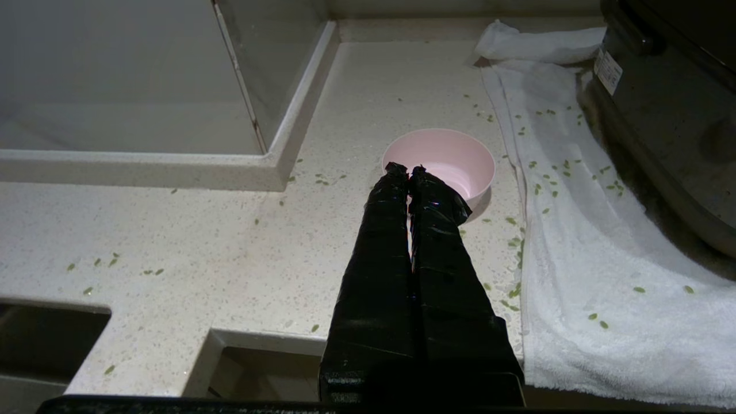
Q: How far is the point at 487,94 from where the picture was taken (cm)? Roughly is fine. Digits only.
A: 50
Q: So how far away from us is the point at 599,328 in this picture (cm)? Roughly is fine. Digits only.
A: 29
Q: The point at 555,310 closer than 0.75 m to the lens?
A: Yes
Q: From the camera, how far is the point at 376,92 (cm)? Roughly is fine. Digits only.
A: 51
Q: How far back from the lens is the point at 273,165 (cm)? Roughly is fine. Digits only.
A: 36
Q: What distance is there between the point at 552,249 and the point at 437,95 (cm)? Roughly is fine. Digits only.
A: 26
